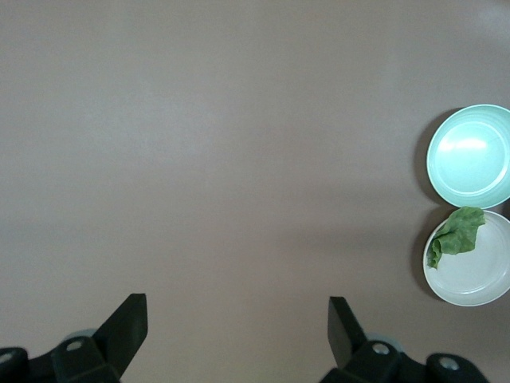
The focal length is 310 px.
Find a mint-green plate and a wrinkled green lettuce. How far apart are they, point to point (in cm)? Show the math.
Mint-green plate: pixel (468, 155), depth ≈ 59.8 cm
Wrinkled green lettuce: pixel (456, 238), depth ≈ 60.2 cm
Difference in the image plane ≈ 16.4 cm
Depth difference = 60.2 − 59.8 = 0.4 cm
Total distance = √(difference in the image plane² + depth difference²) = √(16.4² + 0.4²) = 16.4 cm
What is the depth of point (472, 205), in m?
0.597
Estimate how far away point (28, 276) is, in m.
0.641
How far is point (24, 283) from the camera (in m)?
0.642
